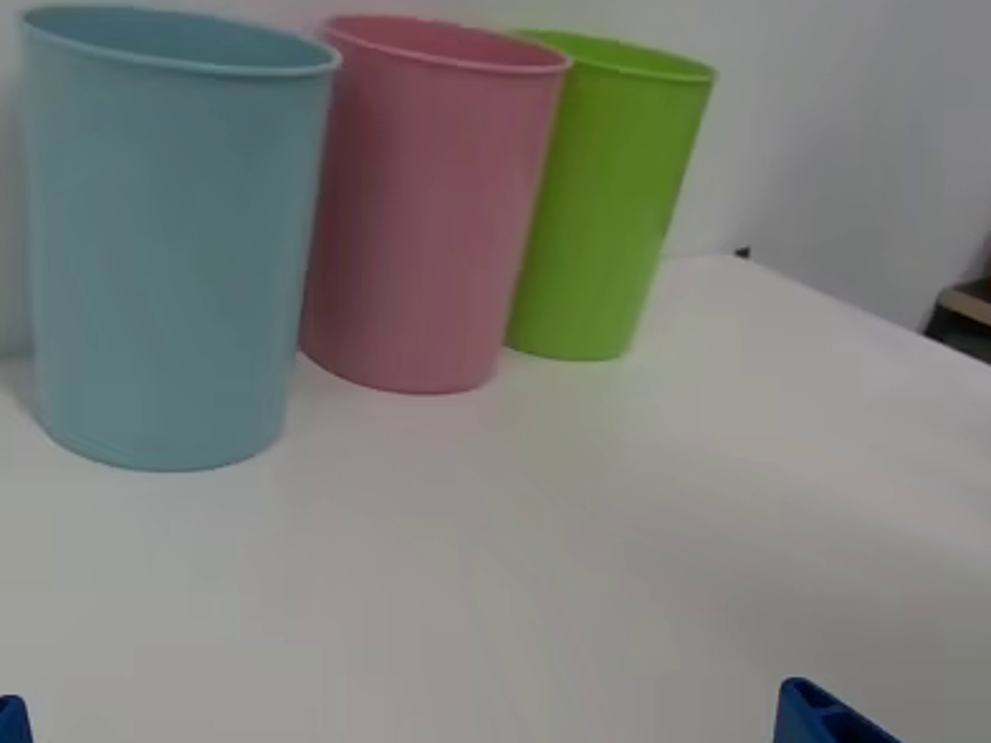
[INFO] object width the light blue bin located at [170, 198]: 14 centimetres
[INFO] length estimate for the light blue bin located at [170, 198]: 26 centimetres
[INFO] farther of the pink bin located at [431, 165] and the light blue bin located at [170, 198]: the pink bin
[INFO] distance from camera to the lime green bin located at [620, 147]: 69 centimetres
